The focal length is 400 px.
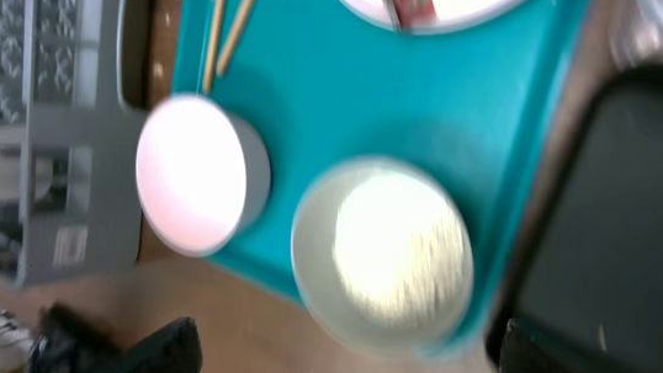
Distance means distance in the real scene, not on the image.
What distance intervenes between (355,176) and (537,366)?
20.1 centimetres

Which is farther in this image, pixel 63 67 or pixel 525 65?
pixel 63 67

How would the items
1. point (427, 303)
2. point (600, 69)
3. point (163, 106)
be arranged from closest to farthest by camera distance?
point (600, 69)
point (427, 303)
point (163, 106)

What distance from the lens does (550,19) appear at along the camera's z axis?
228 millimetres

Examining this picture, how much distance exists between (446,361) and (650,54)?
227 millimetres

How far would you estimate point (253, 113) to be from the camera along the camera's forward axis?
33.7 cm

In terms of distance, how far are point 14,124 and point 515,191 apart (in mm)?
534

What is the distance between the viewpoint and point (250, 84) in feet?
1.103

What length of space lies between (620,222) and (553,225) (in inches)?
1.35

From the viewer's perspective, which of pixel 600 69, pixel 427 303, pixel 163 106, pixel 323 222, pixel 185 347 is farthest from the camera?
pixel 163 106

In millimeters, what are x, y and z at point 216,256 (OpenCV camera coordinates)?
(-101, 62, 355)

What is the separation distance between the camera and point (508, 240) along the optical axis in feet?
0.782

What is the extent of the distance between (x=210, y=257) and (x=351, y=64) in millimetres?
222

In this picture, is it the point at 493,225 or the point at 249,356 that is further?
the point at 249,356

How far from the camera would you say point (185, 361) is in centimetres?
8.9

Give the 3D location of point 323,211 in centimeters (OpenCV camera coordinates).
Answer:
(-0.5, 1.7, 28.2)

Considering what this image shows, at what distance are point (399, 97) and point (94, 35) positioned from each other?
26.3 cm

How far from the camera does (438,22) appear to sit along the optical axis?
0.802ft

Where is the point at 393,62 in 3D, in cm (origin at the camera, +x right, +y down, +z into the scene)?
(4.3, -8.6, 27.6)

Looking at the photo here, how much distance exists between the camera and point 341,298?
28.2cm

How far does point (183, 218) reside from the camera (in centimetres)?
33.8

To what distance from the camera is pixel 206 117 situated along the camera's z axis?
311 millimetres

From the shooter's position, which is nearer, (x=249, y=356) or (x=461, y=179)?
(x=461, y=179)
